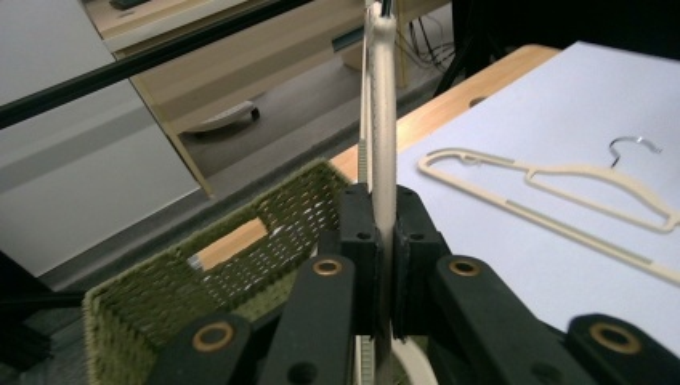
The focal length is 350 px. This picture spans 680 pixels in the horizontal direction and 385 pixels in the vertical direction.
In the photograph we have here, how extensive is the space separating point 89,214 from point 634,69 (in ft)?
5.351

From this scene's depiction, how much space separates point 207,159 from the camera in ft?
5.856

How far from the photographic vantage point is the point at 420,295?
0.081 metres

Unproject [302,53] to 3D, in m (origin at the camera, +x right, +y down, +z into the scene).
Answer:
(-0.166, -0.600, 1.499)

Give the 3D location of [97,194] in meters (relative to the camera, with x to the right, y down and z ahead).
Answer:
(-0.902, 0.008, 1.279)

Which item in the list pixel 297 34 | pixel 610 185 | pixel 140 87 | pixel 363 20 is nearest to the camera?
pixel 610 185

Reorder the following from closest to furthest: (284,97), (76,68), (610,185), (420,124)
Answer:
(610,185), (420,124), (76,68), (284,97)

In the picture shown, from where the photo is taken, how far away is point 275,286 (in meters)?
0.409

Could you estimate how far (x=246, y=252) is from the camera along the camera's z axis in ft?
1.240

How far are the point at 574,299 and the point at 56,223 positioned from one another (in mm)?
1554

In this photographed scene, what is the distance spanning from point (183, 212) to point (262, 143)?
51.9cm

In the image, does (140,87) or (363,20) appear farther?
(363,20)

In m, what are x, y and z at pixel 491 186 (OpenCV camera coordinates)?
(0.200, -0.008, 0.460)

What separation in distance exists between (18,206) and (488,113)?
57.49 inches

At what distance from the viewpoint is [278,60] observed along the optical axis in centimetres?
145.6

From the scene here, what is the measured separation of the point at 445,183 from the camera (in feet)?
1.577

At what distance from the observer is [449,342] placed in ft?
0.235

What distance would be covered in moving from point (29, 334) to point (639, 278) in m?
1.514

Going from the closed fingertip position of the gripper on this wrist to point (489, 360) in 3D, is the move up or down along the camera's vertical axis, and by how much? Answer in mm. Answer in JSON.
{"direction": "down", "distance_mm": 17}

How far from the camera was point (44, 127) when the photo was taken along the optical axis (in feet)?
3.601

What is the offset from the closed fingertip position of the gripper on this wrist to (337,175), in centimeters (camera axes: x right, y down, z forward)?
(-1.3, -2.5, 24.9)

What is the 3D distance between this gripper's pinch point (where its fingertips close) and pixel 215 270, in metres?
0.297

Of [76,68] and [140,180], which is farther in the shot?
[140,180]

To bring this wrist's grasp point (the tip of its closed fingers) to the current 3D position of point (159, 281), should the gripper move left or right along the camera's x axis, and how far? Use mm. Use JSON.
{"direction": "left", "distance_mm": 184}

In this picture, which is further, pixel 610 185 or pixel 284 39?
pixel 284 39

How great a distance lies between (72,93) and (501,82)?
0.986m

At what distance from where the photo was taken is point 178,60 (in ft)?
4.117
